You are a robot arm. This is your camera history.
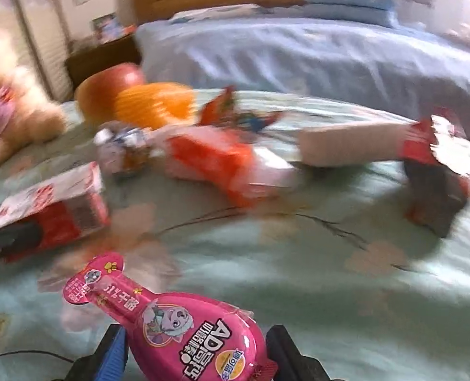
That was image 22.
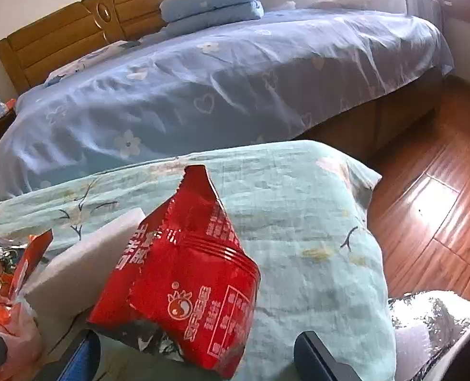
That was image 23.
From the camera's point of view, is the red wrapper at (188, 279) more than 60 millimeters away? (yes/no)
yes
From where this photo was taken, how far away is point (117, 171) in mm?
approx. 282 millimeters
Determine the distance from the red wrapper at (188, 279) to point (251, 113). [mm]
approx. 478 millimeters
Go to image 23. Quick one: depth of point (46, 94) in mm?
approx. 1179 millimeters
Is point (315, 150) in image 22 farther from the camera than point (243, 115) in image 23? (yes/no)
no
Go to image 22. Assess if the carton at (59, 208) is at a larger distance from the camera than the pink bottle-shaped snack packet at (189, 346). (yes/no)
yes
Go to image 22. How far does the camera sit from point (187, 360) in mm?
approx. 88 millimeters
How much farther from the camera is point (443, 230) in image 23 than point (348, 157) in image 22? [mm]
532 millimeters
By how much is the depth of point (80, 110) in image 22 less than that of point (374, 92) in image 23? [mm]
442 millimeters
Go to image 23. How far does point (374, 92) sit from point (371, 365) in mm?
approx. 831 millimeters
